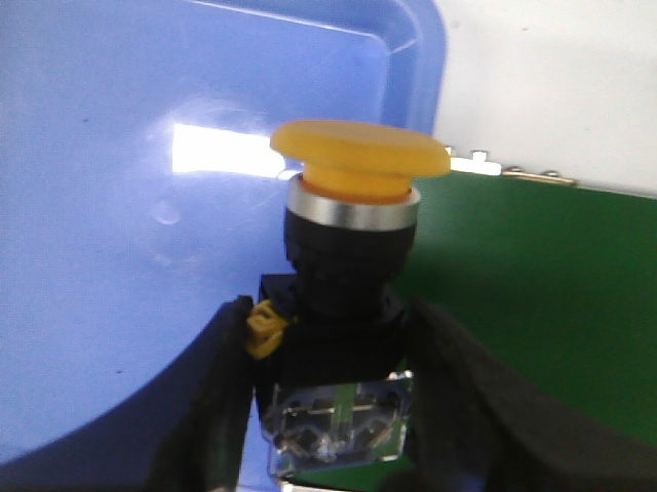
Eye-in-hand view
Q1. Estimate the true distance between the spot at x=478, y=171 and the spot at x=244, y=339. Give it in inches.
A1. 5.3 inches.

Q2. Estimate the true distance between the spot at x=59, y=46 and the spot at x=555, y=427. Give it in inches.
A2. 10.8 inches.

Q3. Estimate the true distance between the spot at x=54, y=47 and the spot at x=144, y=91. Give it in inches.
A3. 1.9 inches.

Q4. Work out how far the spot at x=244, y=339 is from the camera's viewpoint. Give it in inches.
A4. 4.4 inches.

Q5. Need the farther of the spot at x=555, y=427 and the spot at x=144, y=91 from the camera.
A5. The spot at x=144, y=91.

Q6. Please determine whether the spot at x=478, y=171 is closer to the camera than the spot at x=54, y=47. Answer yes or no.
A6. Yes.

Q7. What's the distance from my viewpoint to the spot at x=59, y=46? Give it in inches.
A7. 10.0 inches.

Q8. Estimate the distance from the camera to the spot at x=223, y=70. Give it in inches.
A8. 10.1 inches.

